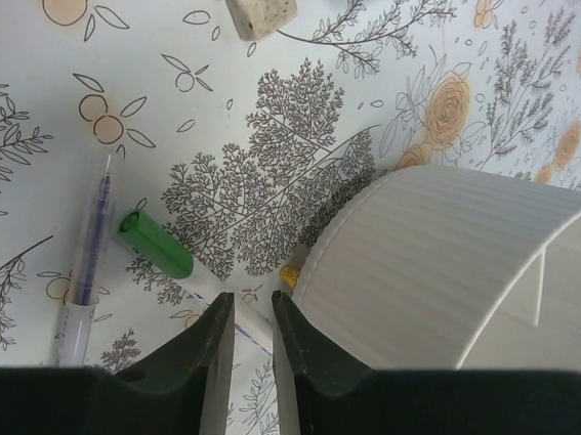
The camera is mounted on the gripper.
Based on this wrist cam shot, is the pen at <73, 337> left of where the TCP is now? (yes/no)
Yes.
